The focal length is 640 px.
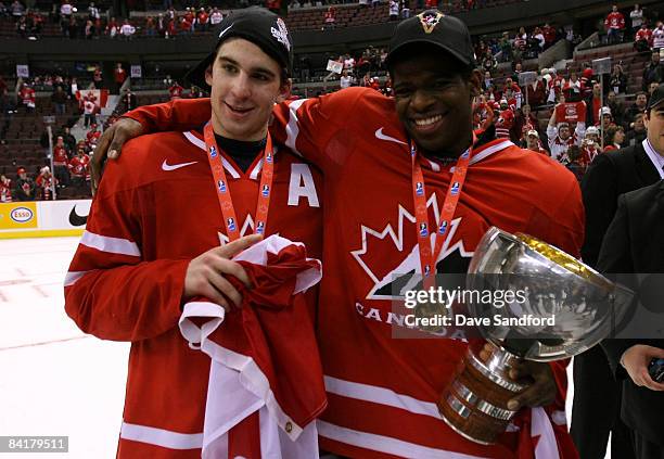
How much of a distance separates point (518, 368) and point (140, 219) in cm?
84

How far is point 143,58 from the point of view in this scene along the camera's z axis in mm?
25109

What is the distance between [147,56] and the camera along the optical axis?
25.1 metres

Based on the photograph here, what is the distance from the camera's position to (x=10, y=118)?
19.8 meters

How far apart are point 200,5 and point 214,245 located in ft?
88.5

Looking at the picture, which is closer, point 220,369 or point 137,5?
point 220,369

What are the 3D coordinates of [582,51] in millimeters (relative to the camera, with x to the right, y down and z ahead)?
(6407, -4558, 16453)

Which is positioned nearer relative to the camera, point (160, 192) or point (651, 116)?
point (160, 192)

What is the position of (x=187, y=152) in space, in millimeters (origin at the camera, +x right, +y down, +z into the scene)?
(-331, -176, 1466)

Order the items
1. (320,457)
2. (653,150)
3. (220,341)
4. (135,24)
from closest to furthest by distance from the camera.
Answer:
1. (220,341)
2. (320,457)
3. (653,150)
4. (135,24)

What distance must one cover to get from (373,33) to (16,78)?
1258 cm

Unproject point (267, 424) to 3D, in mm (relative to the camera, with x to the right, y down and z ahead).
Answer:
(-122, 370, 1217)

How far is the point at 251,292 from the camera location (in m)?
1.21

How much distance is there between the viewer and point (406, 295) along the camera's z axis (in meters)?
1.30

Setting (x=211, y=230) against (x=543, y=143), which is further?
(x=543, y=143)

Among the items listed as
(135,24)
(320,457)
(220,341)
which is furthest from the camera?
(135,24)

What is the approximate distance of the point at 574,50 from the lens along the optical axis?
17.3 metres

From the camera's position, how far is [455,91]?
1373mm

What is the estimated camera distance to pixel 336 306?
141 cm

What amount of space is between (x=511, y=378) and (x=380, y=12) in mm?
23996

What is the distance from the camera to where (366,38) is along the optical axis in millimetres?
23156

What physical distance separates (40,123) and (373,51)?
10689 millimetres

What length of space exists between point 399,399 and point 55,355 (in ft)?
11.5
